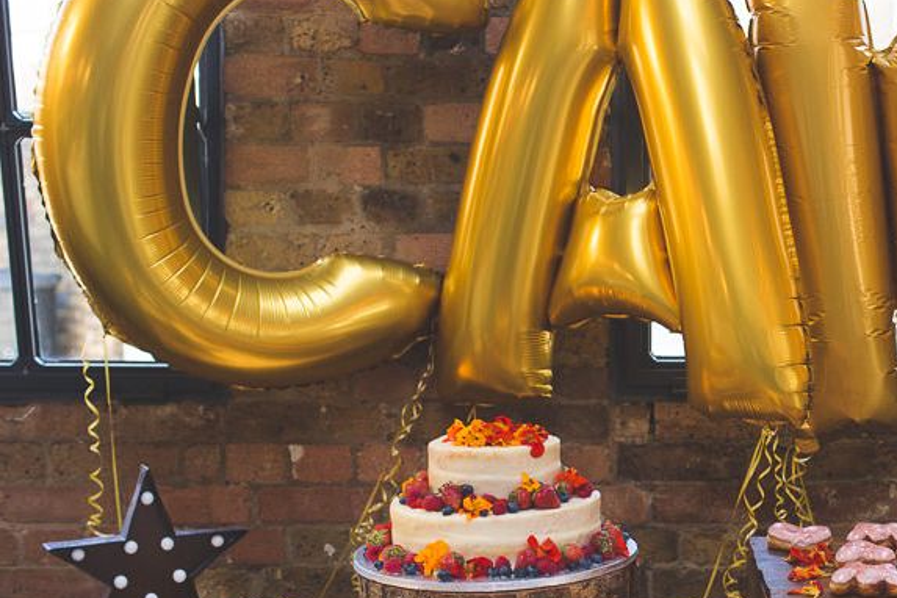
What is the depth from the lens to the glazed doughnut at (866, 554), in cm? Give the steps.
Opposite edges: (835, 552), (894, 552)
True span parallel to the image plane ≈ 7.4 cm
Span in pixels = 894 - 835 = 59 px
Focal length ≈ 1280 px
Depth = focal length * true span / span in pixels = 1280 * 7.4 / 59 = 160.5 cm
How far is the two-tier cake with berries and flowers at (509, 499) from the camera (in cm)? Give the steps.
Opposite edges: (362, 546), (624, 535)
True span parallel to the image plane ≈ 31.9 cm
Span in pixels = sqrt((624 - 362)^2 + (546 - 535)^2) = 262 px
Depth = focal length * true span / span in pixels = 1280 * 31.9 / 262 = 155.8 cm
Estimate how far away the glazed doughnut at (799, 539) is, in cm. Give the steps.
Opposite edges: (766, 536), (832, 536)
True span parallel to the image plane ≈ 8.7 cm
Span in pixels = 832 - 766 = 66 px
Depth = focal length * true span / span in pixels = 1280 * 8.7 / 66 = 168.7 cm
